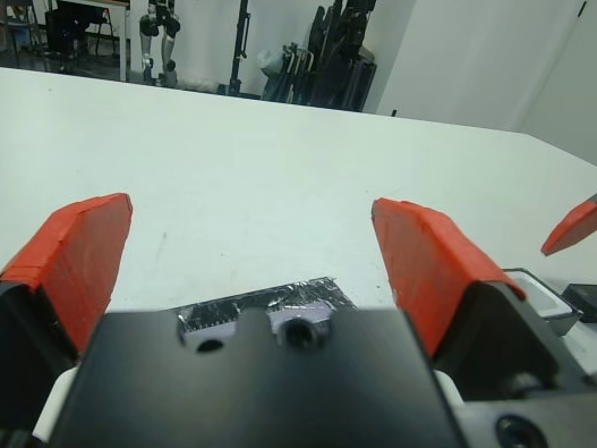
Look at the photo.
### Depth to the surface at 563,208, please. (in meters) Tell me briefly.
In this image, the depth of the surface at 563,208 is roughly 0.530 m.

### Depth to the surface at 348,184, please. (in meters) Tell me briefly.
In this image, the depth of the surface at 348,184 is roughly 0.404 m.

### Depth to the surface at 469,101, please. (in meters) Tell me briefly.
In this image, the depth of the surface at 469,101 is roughly 2.848 m.

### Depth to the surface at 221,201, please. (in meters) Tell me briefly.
In this image, the depth of the surface at 221,201 is roughly 0.296 m.

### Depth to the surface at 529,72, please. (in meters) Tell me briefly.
In this image, the depth of the surface at 529,72 is roughly 2.834 m.

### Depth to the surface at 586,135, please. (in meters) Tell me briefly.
In this image, the depth of the surface at 586,135 is roughly 2.647 m.

